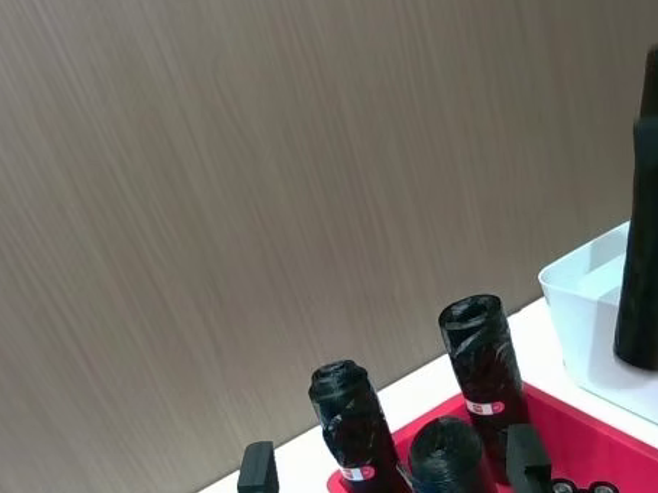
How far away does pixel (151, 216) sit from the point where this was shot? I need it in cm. 51.6 cm.
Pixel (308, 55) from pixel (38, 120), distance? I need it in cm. 24.1 cm.
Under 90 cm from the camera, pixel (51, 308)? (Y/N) Y.
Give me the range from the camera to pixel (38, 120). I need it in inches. 18.6 in.
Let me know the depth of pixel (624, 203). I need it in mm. 753 mm.
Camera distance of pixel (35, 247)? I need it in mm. 484 mm.
